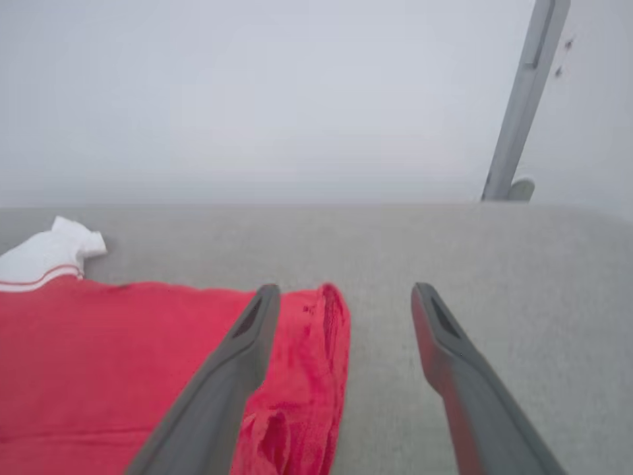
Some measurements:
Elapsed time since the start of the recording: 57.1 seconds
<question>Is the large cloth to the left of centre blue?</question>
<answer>No, the large cloth to the left of centre is red rather than blue.</answer>
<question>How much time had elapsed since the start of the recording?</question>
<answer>A total of 57.1 seconds had elapsed since the start of the recording.</answer>
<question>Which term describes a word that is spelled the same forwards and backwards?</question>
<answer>A palindrome</answer>
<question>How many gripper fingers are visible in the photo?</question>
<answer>Two gripper fingers are visible in the photo.</answer>
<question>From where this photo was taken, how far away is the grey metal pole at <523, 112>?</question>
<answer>477 millimeters</answer>
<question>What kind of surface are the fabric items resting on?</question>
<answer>The fabric items are resting on a flat, plain grey surface.</answer>
